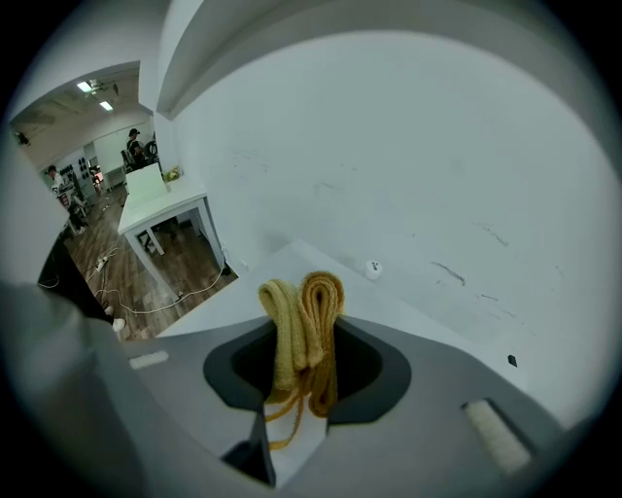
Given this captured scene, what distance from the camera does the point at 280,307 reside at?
8.3cm

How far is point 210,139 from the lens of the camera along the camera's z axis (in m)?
0.518

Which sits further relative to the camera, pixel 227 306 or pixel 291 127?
pixel 291 127

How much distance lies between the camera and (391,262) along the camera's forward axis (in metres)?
0.273

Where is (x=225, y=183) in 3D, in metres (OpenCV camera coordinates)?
(-0.384, -0.281, 0.585)

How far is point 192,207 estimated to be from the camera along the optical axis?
2.761 ft

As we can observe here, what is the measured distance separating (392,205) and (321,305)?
21.9 cm

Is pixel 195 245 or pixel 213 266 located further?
pixel 195 245

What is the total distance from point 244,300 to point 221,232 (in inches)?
40.08

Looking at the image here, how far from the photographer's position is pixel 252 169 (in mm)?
420

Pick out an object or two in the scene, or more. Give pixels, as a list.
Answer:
- people (136, 146)

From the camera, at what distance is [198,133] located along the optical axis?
0.582 metres

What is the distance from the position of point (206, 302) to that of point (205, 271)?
5.048 ft

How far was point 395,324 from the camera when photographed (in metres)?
0.128

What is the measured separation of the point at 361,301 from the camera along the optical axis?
0.149 meters

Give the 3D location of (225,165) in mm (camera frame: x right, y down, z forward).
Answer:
(-353, -332, 521)

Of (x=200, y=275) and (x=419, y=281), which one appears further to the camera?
(x=200, y=275)

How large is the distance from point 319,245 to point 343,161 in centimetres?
20.8
